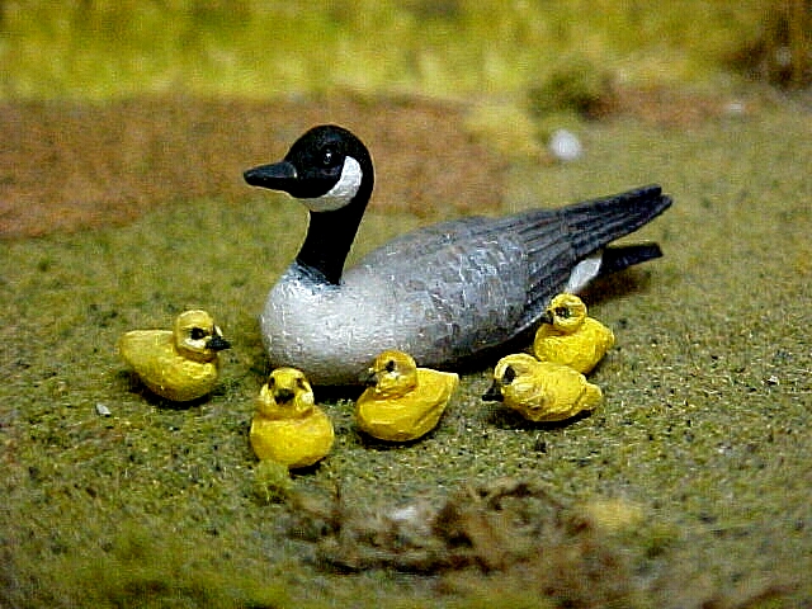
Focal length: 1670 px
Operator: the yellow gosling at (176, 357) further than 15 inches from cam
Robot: Nope
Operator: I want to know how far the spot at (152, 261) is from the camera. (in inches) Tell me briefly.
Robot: 7.9 inches from the camera.
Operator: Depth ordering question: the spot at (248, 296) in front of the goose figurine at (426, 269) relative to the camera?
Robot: Nope
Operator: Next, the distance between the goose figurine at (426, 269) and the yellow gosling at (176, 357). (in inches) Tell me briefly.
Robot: 1.0 inches
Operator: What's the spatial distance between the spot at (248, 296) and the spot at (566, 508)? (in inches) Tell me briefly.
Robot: 2.4 inches
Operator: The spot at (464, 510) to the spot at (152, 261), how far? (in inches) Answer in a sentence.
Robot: That's roughly 2.8 inches.
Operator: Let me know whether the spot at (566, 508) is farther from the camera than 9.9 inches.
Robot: Nope
